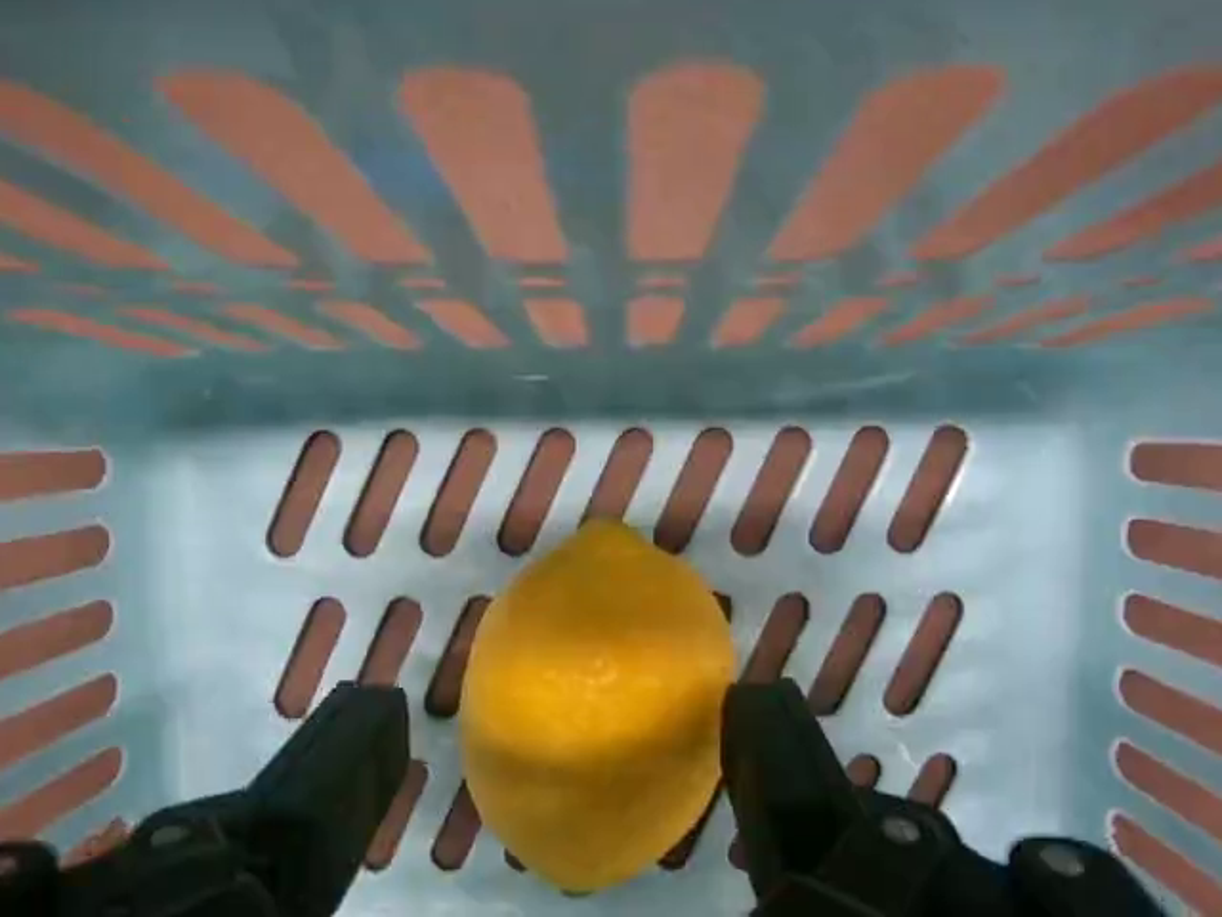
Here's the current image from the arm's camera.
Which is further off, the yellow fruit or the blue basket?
the blue basket
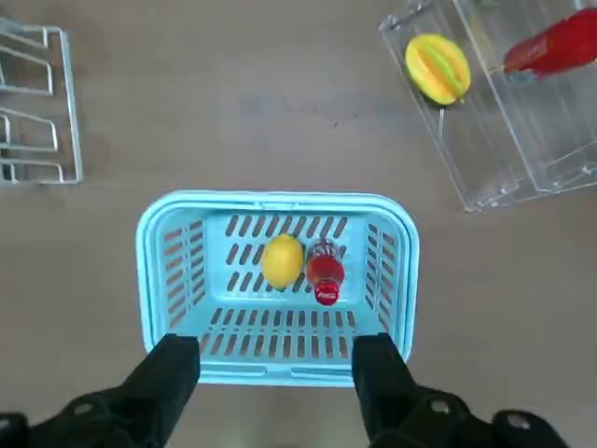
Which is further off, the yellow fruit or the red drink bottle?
the yellow fruit
